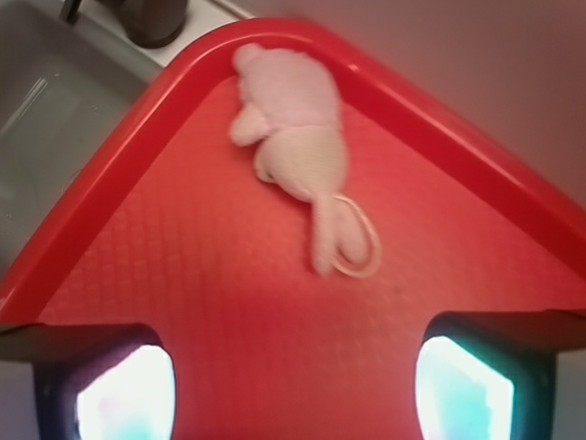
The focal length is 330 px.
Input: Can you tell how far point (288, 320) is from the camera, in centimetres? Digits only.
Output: 18.1
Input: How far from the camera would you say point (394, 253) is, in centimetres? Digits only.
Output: 18.7
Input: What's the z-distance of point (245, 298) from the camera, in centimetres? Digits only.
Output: 18.2
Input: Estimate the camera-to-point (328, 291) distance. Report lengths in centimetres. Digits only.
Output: 18.4
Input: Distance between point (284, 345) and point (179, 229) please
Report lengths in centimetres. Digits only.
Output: 8.7
